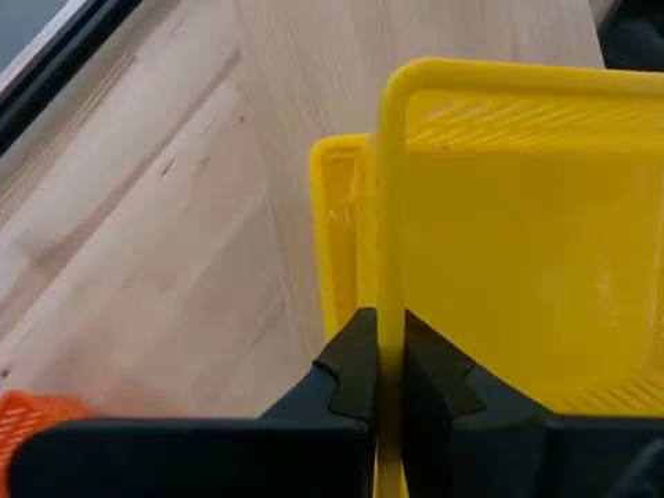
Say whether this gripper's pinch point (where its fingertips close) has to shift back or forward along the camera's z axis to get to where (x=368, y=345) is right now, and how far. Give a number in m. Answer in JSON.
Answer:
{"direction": "back", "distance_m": 0.028}

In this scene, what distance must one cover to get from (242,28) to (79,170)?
180mm

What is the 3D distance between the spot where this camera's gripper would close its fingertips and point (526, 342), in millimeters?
98

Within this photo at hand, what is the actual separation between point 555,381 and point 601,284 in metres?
0.045

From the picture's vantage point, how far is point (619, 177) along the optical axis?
0.578ft

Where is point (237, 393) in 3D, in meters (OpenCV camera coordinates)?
(-0.075, 0.114, 0.354)

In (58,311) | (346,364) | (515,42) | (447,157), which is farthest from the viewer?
(58,311)

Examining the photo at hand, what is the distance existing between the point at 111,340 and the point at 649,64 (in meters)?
0.509

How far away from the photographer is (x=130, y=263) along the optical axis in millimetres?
358

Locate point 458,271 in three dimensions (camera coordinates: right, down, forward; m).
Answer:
(0.049, 0.009, 0.170)

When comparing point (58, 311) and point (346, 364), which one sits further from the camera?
point (58, 311)

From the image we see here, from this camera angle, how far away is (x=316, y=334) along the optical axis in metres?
0.363

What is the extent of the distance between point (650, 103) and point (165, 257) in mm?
335

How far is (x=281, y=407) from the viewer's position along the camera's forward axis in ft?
0.199

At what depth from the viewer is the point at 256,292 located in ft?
1.194

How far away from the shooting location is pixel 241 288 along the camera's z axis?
1.192 feet

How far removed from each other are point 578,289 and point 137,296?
1.014ft

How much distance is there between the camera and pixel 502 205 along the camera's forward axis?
170mm

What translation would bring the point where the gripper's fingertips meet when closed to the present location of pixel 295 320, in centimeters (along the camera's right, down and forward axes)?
(-4.3, 3.8, 25.4)

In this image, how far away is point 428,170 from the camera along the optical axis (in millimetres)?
161

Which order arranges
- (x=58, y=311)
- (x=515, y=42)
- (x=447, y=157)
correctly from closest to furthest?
(x=447, y=157) < (x=515, y=42) < (x=58, y=311)

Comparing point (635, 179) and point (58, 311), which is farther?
point (58, 311)

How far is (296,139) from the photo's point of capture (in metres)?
0.379

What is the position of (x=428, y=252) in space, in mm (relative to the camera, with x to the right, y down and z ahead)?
(36, 1, 167)

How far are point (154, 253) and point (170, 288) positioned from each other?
3.1 centimetres

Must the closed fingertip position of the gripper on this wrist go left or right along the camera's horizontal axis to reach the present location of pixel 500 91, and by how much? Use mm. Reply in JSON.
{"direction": "right", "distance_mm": 18}

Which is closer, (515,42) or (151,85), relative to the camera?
(515,42)
